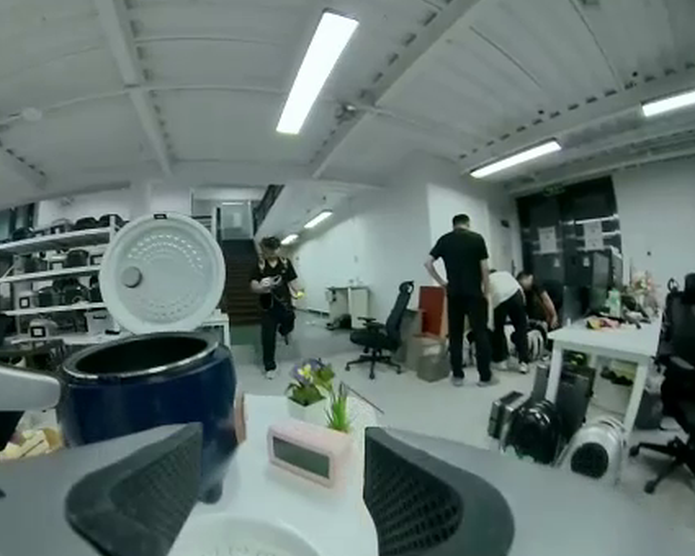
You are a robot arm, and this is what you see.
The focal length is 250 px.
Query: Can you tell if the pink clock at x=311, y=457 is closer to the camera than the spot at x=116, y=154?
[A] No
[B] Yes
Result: B
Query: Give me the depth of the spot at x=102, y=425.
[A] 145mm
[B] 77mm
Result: A
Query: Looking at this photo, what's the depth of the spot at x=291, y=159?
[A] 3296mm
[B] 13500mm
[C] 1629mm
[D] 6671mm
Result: A
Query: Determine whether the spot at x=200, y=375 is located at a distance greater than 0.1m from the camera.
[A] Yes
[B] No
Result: A
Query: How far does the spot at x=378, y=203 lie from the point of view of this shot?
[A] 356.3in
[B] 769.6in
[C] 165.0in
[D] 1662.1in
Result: C
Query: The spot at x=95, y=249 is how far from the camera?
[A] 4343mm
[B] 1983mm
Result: B
